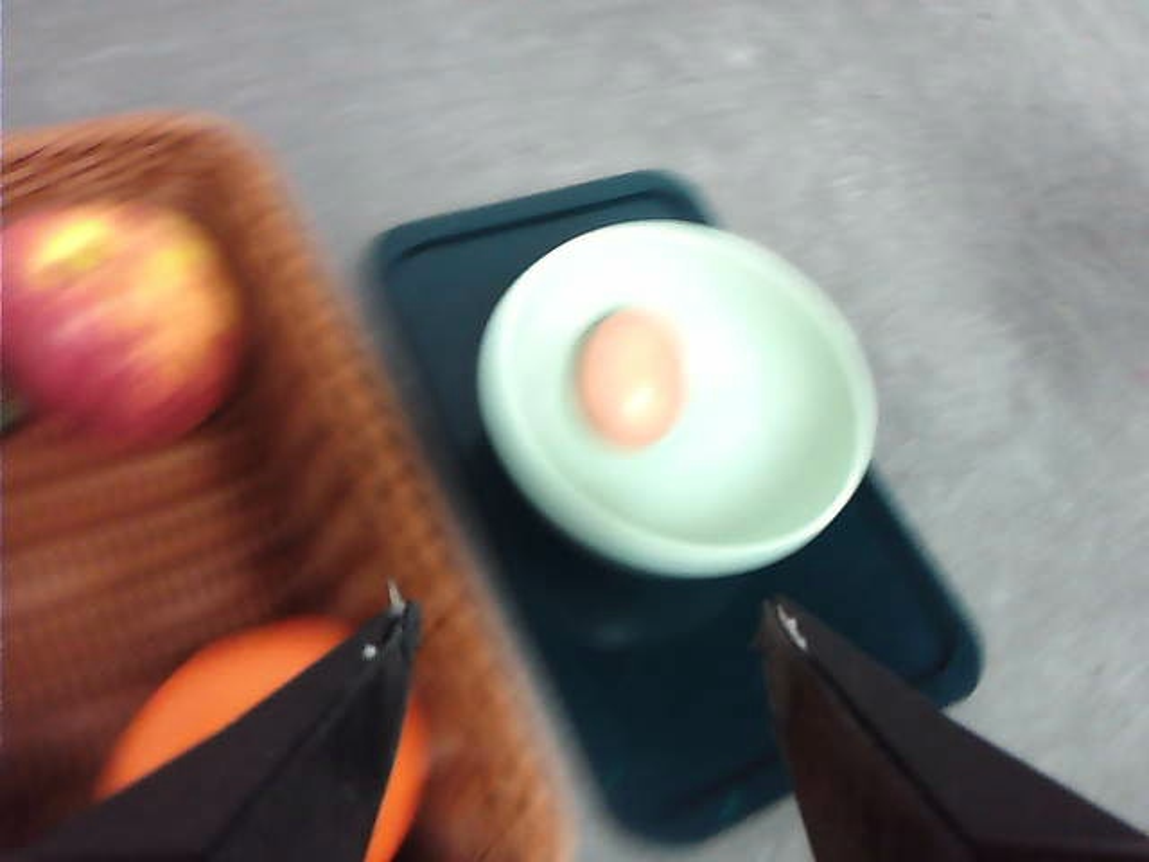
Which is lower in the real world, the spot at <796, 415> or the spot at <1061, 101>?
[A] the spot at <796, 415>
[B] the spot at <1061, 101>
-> B
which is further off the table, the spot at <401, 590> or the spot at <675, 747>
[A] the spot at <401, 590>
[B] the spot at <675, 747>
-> A
